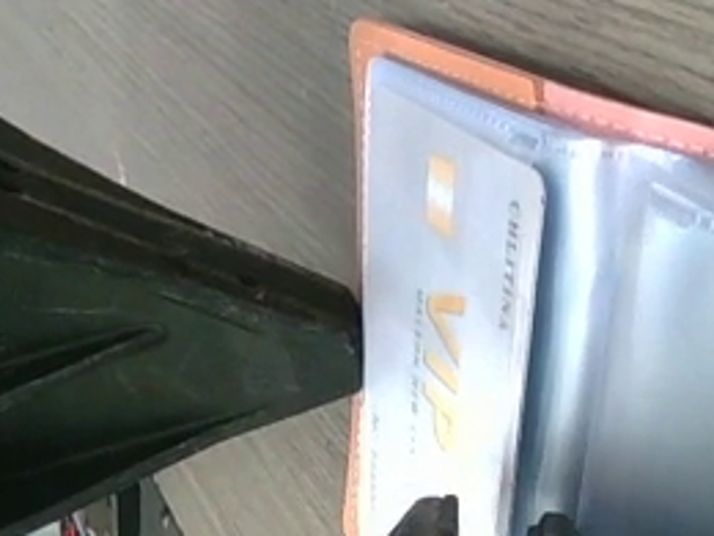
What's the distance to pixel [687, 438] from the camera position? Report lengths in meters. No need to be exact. 0.12 metres
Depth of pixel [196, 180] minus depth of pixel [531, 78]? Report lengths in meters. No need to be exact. 0.15 metres
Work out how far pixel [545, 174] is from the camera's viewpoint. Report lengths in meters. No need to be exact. 0.14 metres
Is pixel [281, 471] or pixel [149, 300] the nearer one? pixel [149, 300]
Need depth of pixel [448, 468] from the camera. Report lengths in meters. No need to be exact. 0.17 metres
